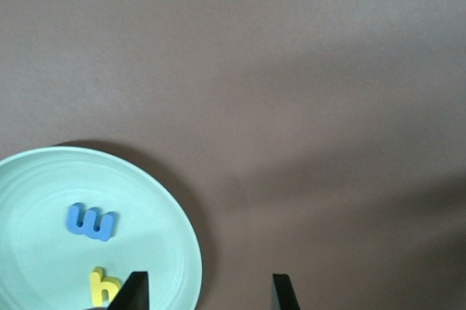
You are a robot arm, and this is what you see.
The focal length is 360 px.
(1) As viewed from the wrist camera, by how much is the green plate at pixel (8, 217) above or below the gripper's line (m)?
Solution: 0.009 up
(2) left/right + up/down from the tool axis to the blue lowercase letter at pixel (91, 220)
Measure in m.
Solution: 0.104 to the left and 0.007 up
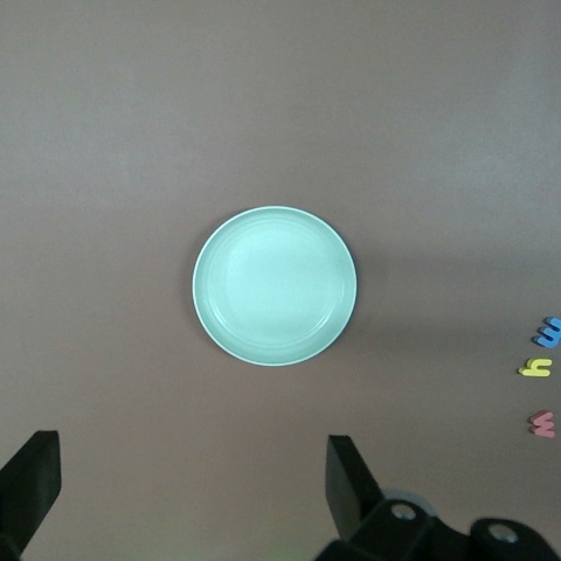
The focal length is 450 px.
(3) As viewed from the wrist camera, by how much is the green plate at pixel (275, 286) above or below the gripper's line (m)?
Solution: 0.024 up
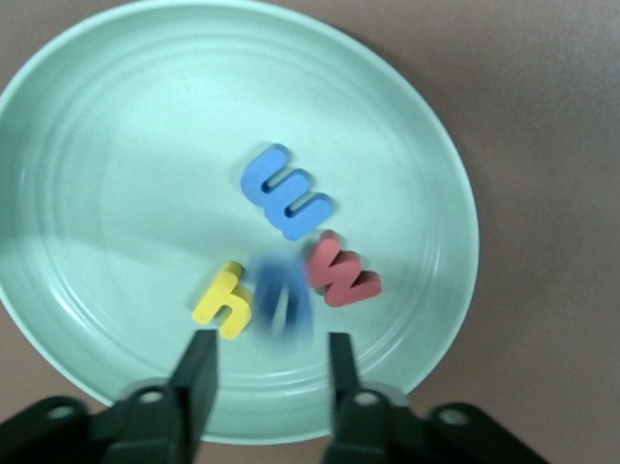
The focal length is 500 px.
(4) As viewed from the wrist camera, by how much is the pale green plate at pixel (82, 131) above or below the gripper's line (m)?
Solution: 0.081 up
